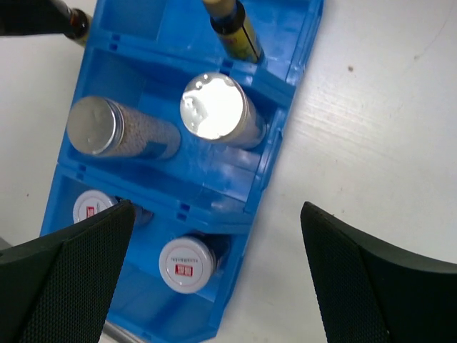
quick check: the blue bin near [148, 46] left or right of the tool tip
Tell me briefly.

Hmm, left.

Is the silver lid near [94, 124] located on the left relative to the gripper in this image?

Yes.

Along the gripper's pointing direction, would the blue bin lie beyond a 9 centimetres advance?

Yes.

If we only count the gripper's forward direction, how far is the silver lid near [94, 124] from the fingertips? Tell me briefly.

Around 12.4 centimetres to go.

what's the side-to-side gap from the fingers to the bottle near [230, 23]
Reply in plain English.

0.7 centimetres to the right to line up with the bottle near [230, 23].

